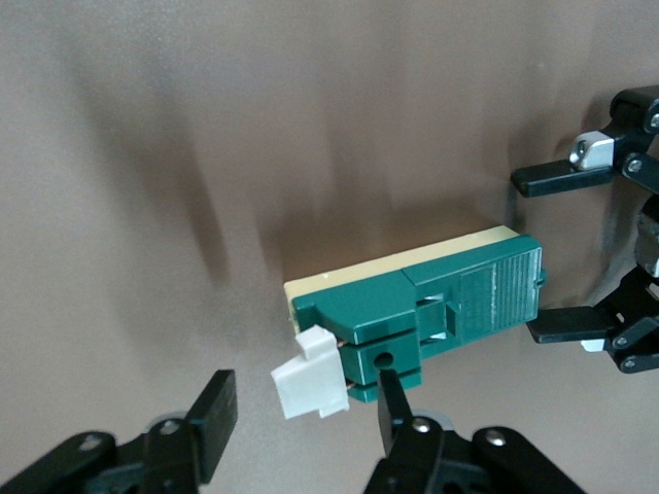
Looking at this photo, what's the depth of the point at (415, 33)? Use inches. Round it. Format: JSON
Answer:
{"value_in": 6}
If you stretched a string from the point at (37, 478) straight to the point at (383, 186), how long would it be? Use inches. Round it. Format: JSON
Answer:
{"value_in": 6}
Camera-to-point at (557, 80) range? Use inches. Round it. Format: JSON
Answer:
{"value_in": 7}
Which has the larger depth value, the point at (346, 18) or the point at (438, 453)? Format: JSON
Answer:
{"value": "point at (346, 18)"}
